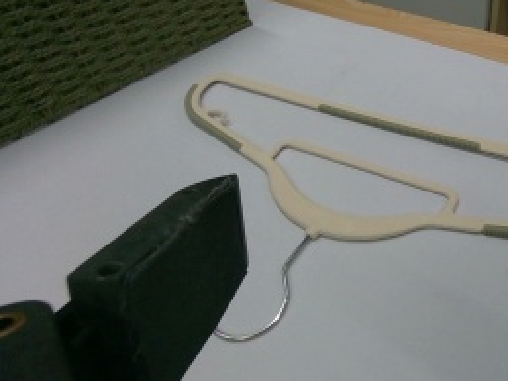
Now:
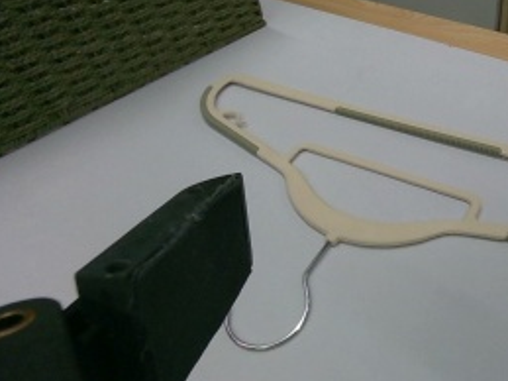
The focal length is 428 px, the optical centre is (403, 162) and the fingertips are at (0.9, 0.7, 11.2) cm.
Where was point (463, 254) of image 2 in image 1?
[441, 246]
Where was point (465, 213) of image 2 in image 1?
[443, 206]
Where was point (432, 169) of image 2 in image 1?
[412, 165]
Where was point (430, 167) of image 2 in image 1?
[410, 163]
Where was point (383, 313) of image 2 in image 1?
[361, 304]
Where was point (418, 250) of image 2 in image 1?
[397, 243]
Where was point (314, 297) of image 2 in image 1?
[293, 289]
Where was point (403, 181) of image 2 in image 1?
[383, 177]
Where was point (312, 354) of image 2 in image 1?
[293, 346]
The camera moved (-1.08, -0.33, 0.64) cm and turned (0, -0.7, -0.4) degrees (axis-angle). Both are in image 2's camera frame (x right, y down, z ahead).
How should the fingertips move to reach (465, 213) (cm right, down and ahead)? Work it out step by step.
Same point in image 1: (443, 206)
Lens distortion: small
With the camera's turn undone = (443, 206) rotated by (0, 0.7, 0.4) degrees = (448, 206)
Shift in x = 448 - 465 = -17 px
Pixels from centre = 448 - 403 = 45 px
Depth = (focal length * move right - pixels from centre * move ahead) / shift = (428 * (-1.08) - 45 * 0.64) / (-17) = (-462.24 - 28.8) / (-17) = -491.04 / (-17) = 28.9 cm
Right of the camera = (x - centre x) * depth / focal length = (465 - 403) * 28.9 / 428 = 4.2 cm
Down from the camera = (y - centre y) * depth / focal length = (213 - 162) * 28.9 / 428 = 3.4 cm
Offset = (right, down, depth) - fingertips = (4.2, 3.4, 28.9) - (0.9, 0.7, 11.2) = (3.3, 2.7, 17.7) cm
Would closing now pinch that exact spot? no
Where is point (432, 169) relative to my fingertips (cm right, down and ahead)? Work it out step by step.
Same point in image 1: (412, 165)
Lens distortion: small
With the camera's turn undone = (412, 165) rotated by (0, 0.7, 0.4) degrees = (417, 165)
Shift in x = 417 - 432 = -15 px
Pixels from centre = 417 - 403 = 14 px
Depth = (focal length * move right - pixels from centre * move ahead) / shift = (428 * (-1.08) - 14 * 0.64) / (-15) = (-462.24 - 8.96) / (-15) = -471.2 / (-15) = 31.4 cm
Right of the camera = (x - centre x) * depth / focal length = (432 - 403) * 31.4 / 428 = 2.1 cm
Down from the camera = (y - centre y) * depth / focal length = (169 - 162) * 31.4 / 428 = 0.5 cm
Offset = (right, down, depth) - fingertips = (2.1, 0.5, 31.4) - (0.9, 0.7, 11.2) = (1.2, -0.2, 20.2) cm
Would closing now pinch that exact spot? no
